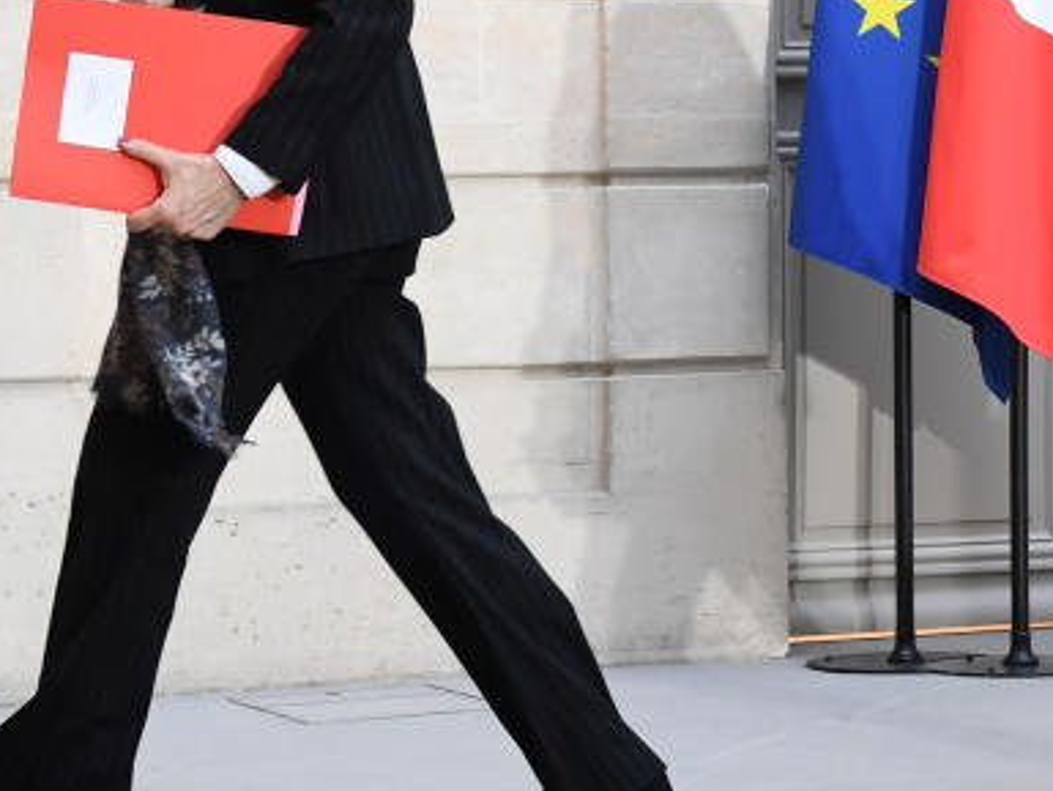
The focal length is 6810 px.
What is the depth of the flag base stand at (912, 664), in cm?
1369.1
